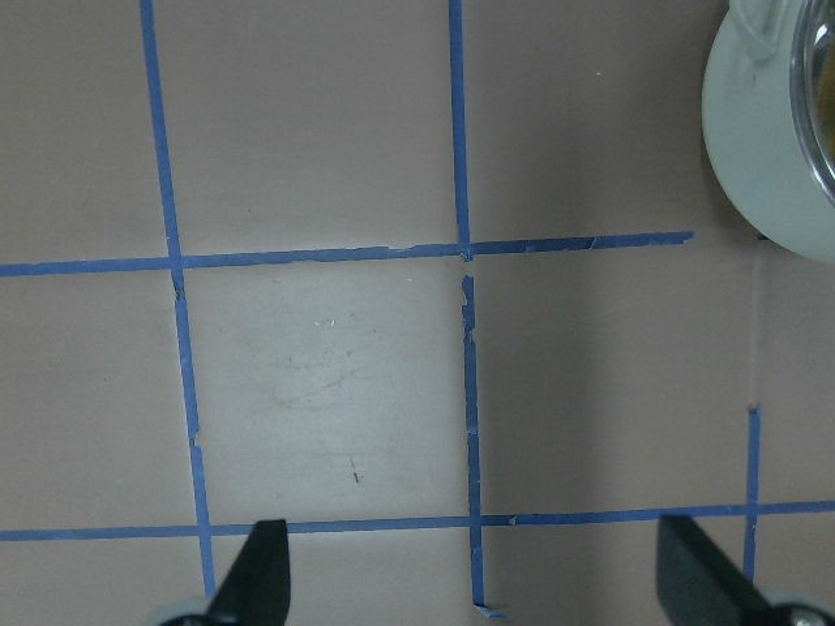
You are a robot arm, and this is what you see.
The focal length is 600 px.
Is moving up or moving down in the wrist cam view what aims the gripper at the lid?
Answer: Up.
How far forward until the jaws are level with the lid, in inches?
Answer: 8.1 in.
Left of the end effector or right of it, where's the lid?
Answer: Right.
